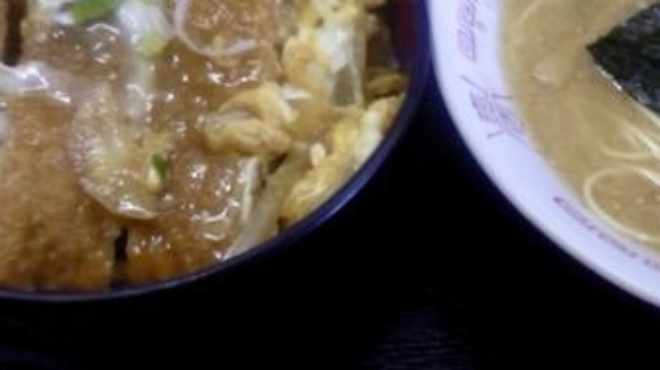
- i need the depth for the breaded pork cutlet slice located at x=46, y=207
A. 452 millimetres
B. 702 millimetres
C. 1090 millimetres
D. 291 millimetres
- A.
